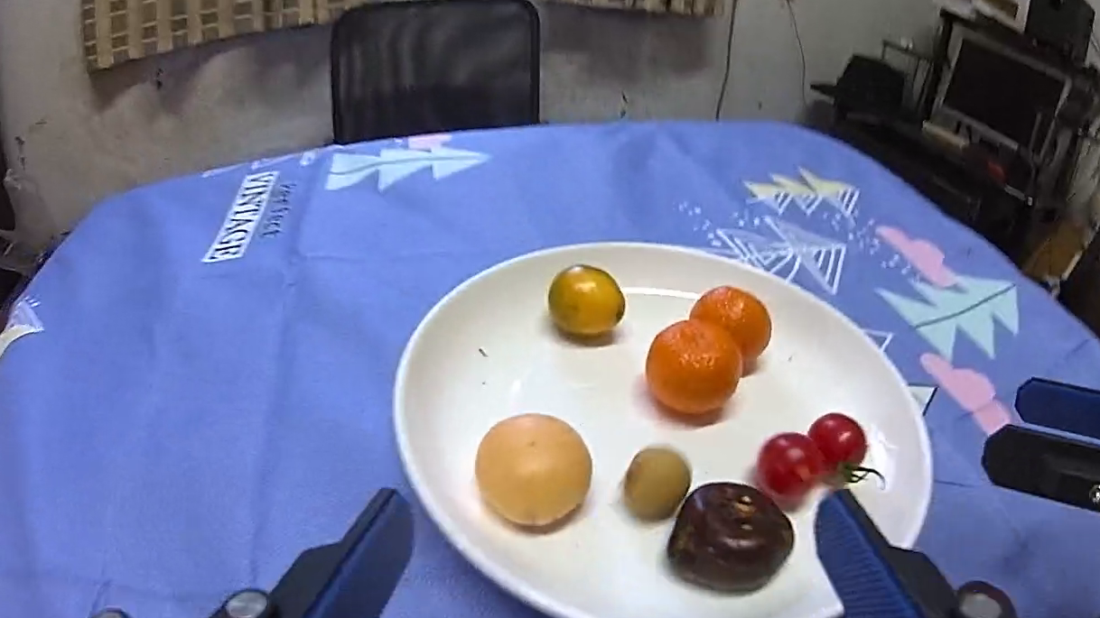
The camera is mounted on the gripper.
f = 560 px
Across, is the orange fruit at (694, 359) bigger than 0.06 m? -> No
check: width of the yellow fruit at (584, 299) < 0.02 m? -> No
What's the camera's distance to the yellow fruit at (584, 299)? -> 0.293 m
